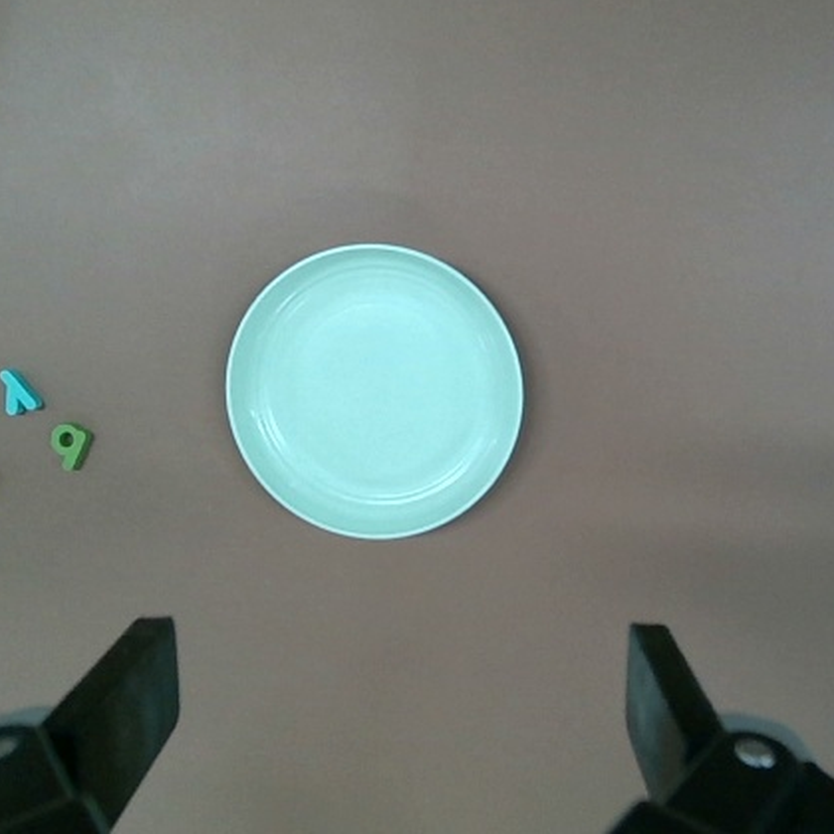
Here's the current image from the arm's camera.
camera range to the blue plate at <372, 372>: 52.9 cm.
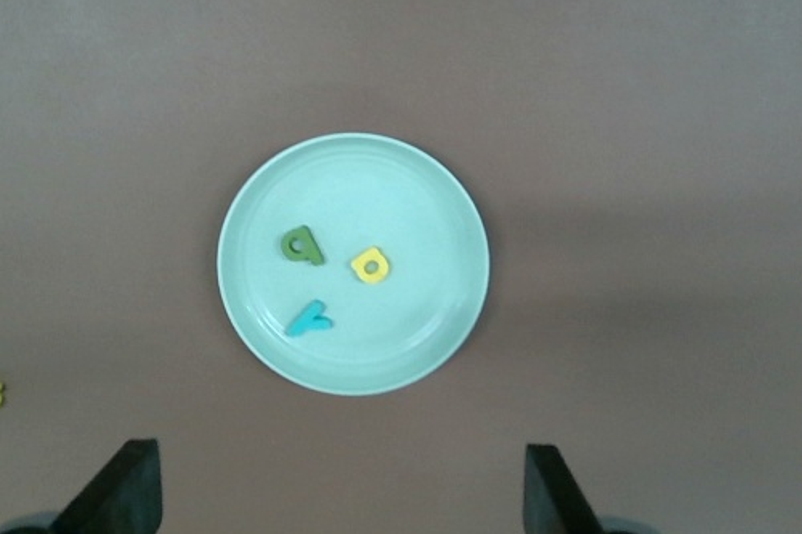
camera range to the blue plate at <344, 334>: 48.7 cm.
